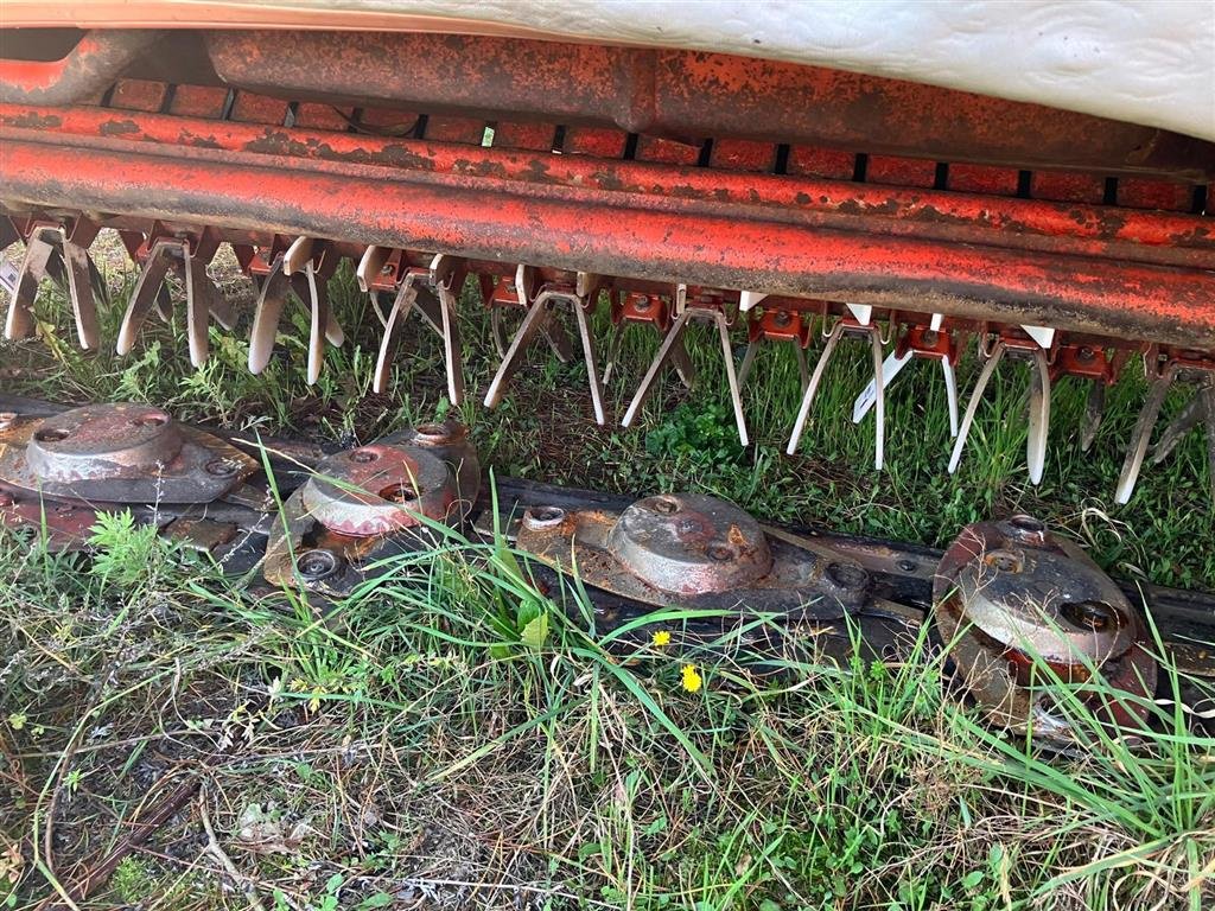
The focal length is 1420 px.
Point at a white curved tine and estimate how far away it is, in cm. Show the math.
Pixel: (878, 399)
Endpoints: (875, 325), (879, 470)
Size in the image = √((879 - 875)² + (470 - 325)²) = 145 px
True size ≈ 14.0 cm
Depth = focal length · true size / size in the image = 1420 · 14.0 / 145 = 137.1 cm
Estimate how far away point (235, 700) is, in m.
1.240
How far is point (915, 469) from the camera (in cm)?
159.6
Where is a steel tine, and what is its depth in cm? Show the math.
Pixel: (450, 319)
Endpoints: (443, 254), (456, 403)
Size in the image = √((456 - 443)² + (403 - 254)²) = 150 px
True size ≈ 15.0 cm
Depth = focal length · true size / size in the image = 1420 · 15.0 / 150 = 142.0 cm
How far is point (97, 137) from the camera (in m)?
1.297
